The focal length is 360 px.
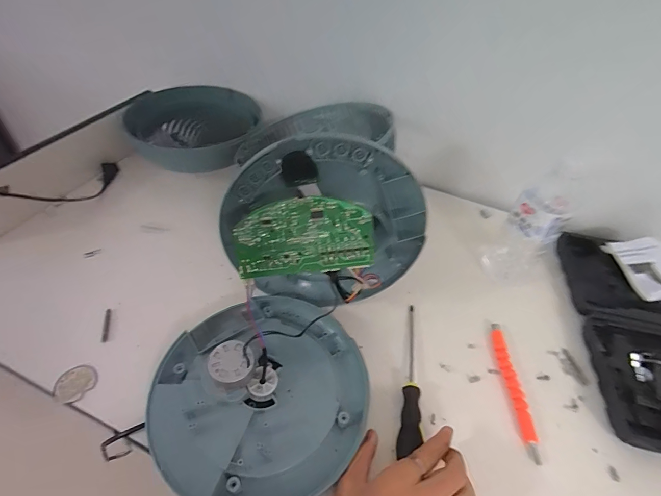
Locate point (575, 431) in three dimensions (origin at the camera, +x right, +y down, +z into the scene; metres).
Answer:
(0.286, 0.215, 0.417)

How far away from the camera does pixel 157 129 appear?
2.500ft

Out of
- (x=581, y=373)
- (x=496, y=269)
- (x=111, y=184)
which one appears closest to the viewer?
(x=581, y=373)

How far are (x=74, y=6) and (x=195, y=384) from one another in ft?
1.695

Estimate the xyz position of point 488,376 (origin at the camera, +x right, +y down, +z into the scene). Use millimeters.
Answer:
(203, 165, 457)

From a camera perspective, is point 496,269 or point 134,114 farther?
point 134,114

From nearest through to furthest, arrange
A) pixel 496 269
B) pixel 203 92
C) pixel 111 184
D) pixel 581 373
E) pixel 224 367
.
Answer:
pixel 224 367 → pixel 581 373 → pixel 496 269 → pixel 111 184 → pixel 203 92

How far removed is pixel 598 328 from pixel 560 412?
0.150 m

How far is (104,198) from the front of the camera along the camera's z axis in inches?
24.64

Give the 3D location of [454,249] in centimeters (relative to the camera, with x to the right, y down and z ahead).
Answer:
(20.8, 0.3, 59.8)

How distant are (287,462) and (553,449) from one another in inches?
11.63

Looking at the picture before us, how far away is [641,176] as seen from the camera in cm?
62.6

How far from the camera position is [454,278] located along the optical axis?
1.838 ft

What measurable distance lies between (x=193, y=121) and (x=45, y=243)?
37.2 cm

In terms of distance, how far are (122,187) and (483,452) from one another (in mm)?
693

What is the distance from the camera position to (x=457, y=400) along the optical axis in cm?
43.7

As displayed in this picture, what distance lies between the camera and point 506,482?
1.239 ft

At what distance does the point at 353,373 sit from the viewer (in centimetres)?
43.9

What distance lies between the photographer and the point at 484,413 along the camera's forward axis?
42.7 centimetres

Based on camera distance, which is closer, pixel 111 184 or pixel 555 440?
pixel 555 440

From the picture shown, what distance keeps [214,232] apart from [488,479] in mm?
497

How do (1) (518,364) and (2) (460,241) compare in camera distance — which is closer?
(1) (518,364)

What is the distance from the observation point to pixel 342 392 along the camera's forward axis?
42.2 cm
